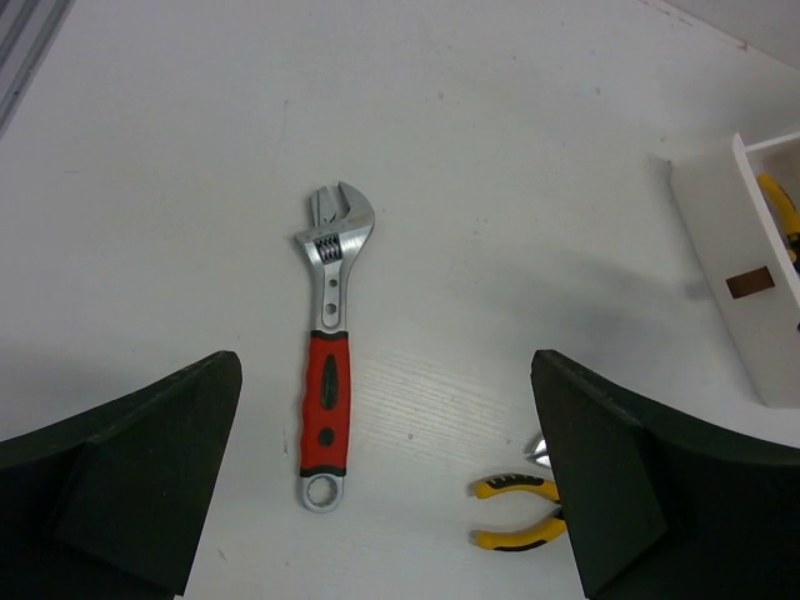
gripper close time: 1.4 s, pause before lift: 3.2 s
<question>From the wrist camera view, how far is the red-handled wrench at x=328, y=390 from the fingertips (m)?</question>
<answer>0.222</answer>
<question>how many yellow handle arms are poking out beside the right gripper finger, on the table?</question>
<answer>two of them</answer>
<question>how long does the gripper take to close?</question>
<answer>1.4 s</answer>
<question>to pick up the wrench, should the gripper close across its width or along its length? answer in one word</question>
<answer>width</answer>
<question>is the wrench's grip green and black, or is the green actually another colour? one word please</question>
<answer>red</answer>
